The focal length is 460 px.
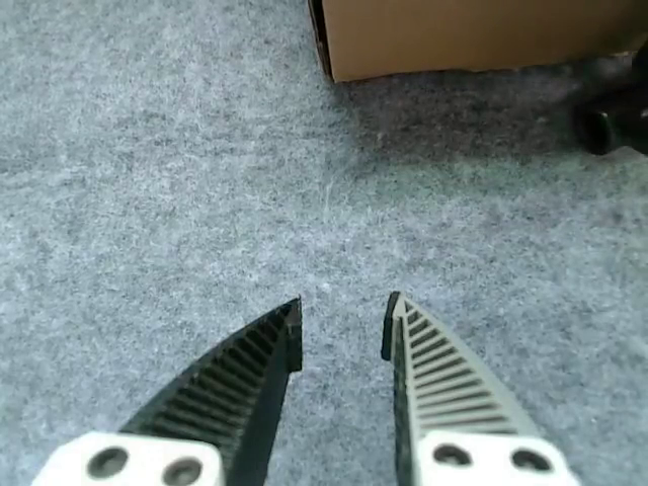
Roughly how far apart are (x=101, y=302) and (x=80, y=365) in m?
0.02

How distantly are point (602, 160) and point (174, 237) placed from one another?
0.14 m

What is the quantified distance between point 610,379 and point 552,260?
0.04 metres

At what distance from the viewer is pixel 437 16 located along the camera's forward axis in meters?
0.12

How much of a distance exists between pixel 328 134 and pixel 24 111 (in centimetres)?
10.8

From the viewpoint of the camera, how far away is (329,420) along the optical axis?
14.2 centimetres

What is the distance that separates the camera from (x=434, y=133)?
152 mm

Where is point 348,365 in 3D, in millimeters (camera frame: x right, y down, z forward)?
(10, 40, 144)

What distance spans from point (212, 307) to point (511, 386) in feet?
0.32

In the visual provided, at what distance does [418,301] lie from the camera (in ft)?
0.48

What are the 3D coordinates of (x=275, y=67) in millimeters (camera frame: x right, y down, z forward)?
(-14, -59, 160)

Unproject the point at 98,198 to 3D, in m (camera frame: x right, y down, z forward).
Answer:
(-0.074, -0.013, 0.158)

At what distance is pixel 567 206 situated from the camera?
146mm

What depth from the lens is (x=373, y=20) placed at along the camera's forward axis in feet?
0.40

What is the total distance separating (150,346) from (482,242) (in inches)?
4.39

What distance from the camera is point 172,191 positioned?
15.6 cm

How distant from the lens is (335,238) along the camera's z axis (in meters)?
0.15

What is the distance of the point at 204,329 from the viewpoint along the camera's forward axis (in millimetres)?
149
